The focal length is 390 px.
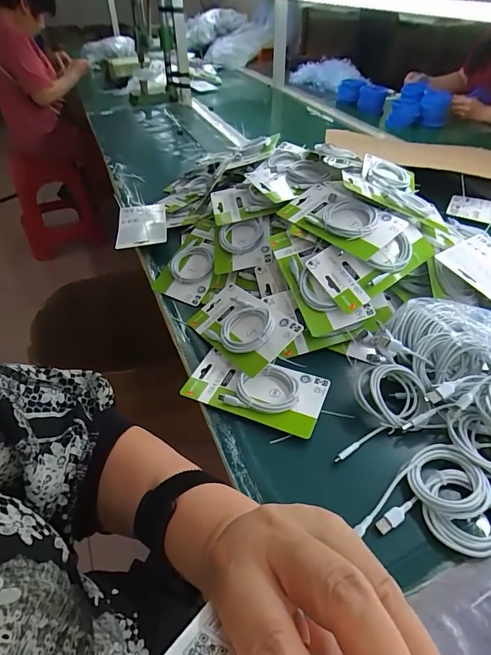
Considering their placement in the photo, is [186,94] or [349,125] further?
[186,94]

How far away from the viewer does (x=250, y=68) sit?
2.00m

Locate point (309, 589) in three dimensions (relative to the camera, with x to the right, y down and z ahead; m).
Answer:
(0.022, 0.090, 0.135)

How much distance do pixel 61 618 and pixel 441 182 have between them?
3.271 feet

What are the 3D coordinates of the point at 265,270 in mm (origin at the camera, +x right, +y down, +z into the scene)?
(32, -91, 638)

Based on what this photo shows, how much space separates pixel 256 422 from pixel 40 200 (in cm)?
245.8

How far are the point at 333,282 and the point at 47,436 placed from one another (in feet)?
1.37

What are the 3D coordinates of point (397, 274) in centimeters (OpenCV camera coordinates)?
(22.2, -7.7, 57.4)

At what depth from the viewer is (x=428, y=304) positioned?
1.721ft

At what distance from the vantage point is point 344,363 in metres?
0.57

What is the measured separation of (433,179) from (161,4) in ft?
4.91

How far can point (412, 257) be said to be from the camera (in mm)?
574

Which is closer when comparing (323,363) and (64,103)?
(323,363)

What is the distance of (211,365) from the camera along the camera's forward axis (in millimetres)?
563

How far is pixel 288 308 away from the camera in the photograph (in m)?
0.58

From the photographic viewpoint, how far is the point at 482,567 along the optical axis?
14.57 inches

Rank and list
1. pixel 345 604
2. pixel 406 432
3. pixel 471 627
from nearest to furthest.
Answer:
1. pixel 345 604
2. pixel 471 627
3. pixel 406 432

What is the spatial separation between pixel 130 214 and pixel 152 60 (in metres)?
1.60

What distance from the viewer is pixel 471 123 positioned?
1424mm

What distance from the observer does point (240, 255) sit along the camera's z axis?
66.7cm

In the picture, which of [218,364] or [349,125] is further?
[349,125]

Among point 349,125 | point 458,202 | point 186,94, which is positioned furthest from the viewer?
point 186,94

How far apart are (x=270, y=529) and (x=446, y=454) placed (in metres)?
0.36
